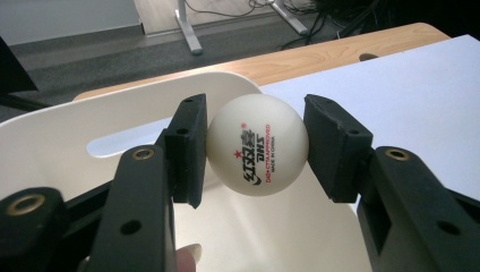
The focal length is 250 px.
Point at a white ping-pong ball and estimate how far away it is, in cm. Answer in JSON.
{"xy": [257, 136], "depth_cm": 9.7}
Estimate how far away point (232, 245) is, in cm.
25.0
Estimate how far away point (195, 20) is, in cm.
183.1
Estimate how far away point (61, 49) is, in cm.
151.2
